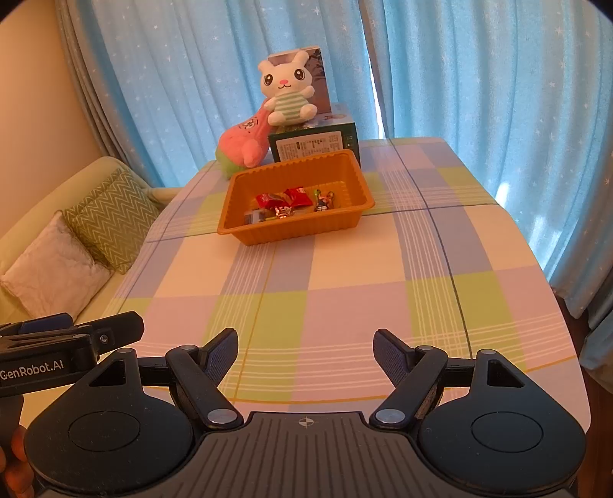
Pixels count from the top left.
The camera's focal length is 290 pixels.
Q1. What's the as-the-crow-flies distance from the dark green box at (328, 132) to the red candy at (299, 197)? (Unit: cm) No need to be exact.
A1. 17 cm

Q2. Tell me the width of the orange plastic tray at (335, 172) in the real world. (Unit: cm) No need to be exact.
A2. 27 cm

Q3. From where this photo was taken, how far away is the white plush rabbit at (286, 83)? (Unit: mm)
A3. 546 mm

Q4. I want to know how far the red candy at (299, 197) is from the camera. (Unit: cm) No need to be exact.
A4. 56 cm

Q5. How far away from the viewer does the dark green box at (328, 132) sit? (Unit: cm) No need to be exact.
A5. 59 cm

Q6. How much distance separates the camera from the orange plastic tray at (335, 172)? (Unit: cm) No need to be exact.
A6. 60 cm

